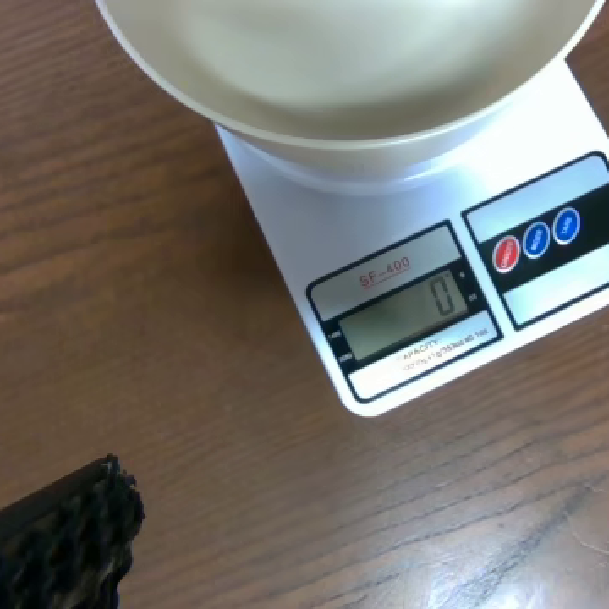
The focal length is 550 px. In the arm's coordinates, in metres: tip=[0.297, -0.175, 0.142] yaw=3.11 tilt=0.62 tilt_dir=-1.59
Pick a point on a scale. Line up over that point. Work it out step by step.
Scale: at (454, 259)
Where the gripper would land: (381, 437)
Gap right in the picture: about 0.031 m
Gap up in the picture: about 0.075 m
Picture right, in the arm's axes = (cos(yaw), sin(yaw)) = (cos(3.11), sin(3.11)) = (-1.000, 0.032)
Picture up, in the arm's axes = (-sin(yaw), cos(yaw)) = (-0.032, -1.000)
Move = gap right * picture right + gap up * picture up = 0.031 * (-1.000, 0.032) + 0.075 * (-0.032, -1.000) = (-0.033, -0.074) m
Goal = tip + move = (0.297, -0.175) + (-0.033, -0.074) = (0.264, -0.249) m
Distance to move = sqrt((-0.033)^2 + (-0.074)^2) = 0.081 m
Lined up before moving (within 0.02 m)? 0.081 >= 0.02, so no
